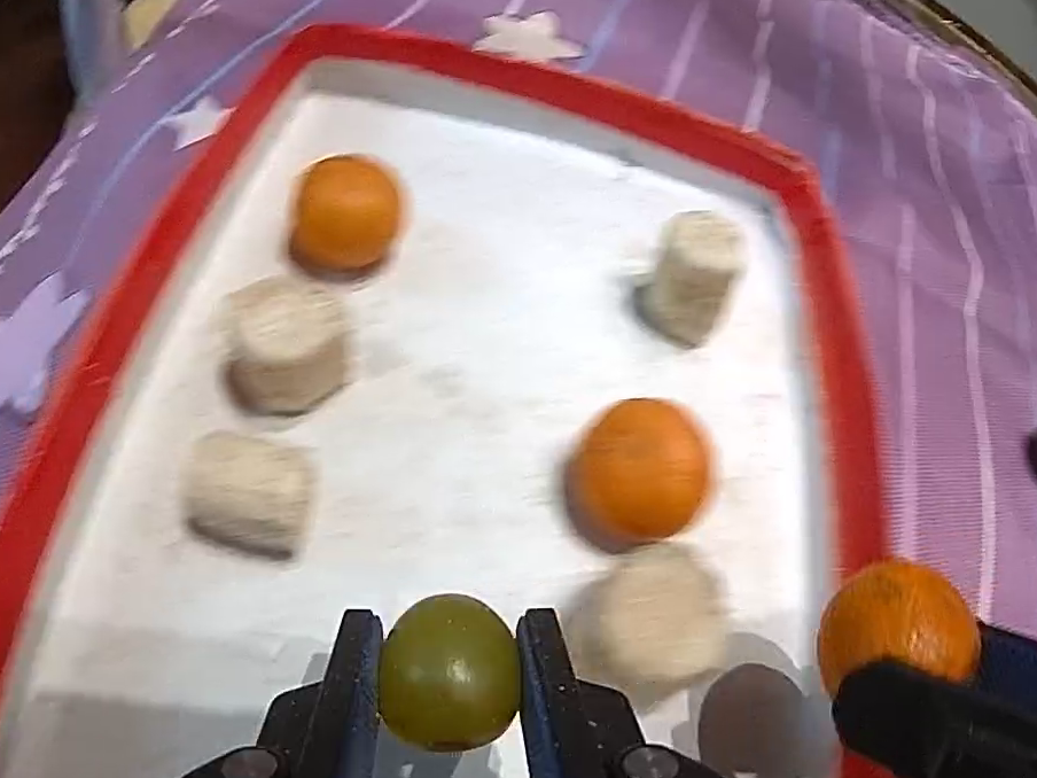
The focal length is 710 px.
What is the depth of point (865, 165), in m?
0.287
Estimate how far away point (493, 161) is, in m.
0.241
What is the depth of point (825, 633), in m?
0.121
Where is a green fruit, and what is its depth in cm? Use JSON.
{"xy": [450, 673], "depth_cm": 10.7}
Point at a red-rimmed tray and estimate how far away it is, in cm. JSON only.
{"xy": [854, 409], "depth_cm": 18.7}
